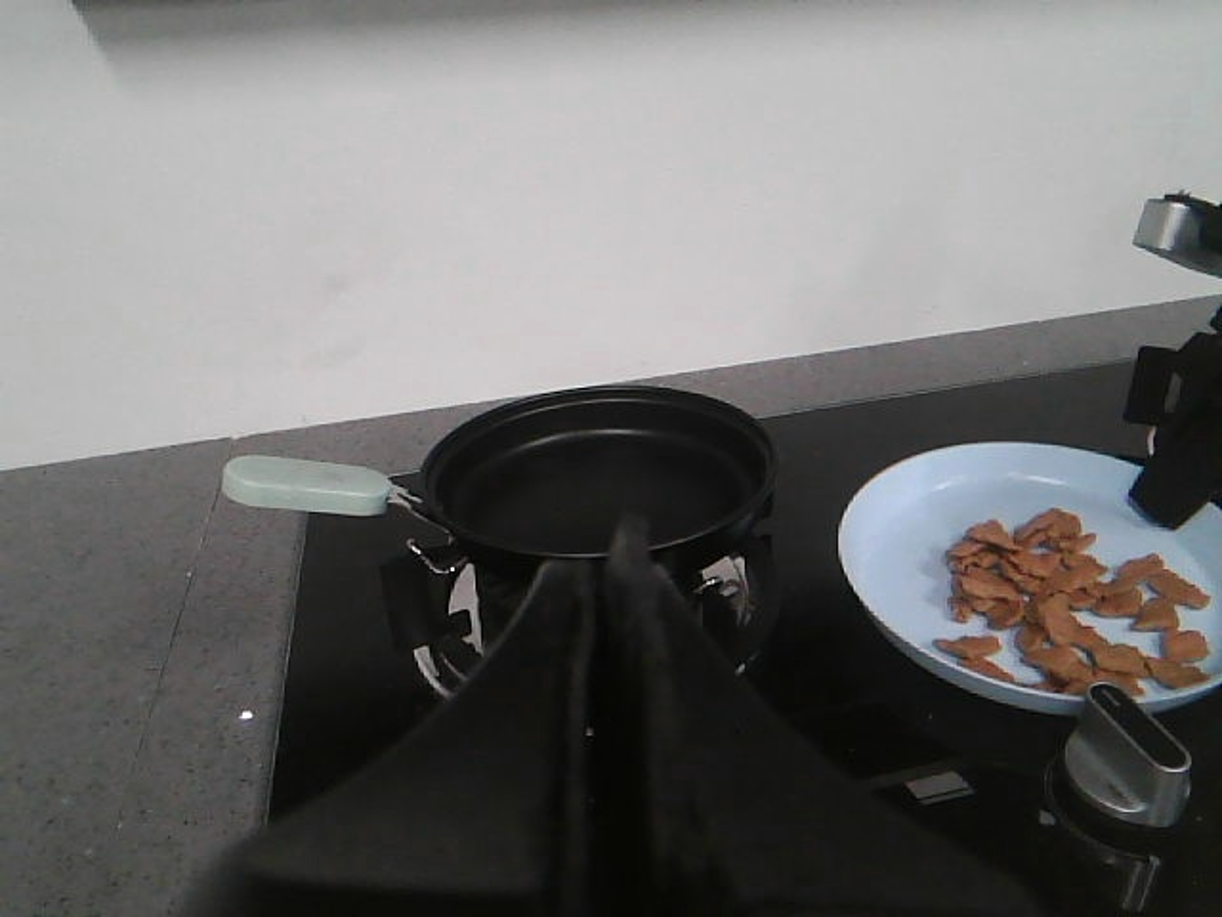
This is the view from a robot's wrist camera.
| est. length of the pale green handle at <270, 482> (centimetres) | 6 |
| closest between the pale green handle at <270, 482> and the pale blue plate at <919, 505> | pale green handle |
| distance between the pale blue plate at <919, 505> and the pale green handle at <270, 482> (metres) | 0.34 |
